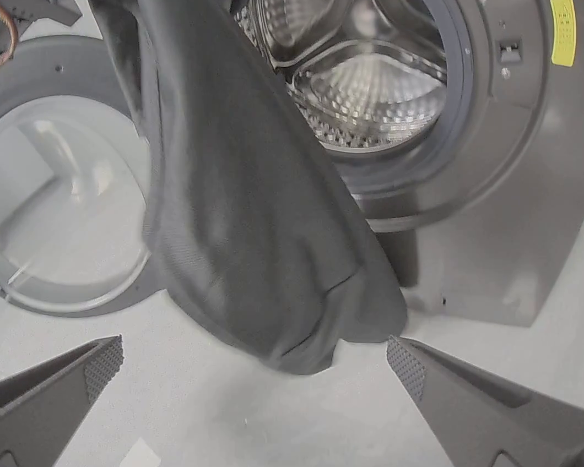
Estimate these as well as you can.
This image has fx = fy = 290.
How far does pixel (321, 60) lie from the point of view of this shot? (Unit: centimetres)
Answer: 55.1
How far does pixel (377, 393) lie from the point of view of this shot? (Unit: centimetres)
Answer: 47.4
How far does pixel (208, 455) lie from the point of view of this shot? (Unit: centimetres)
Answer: 46.9
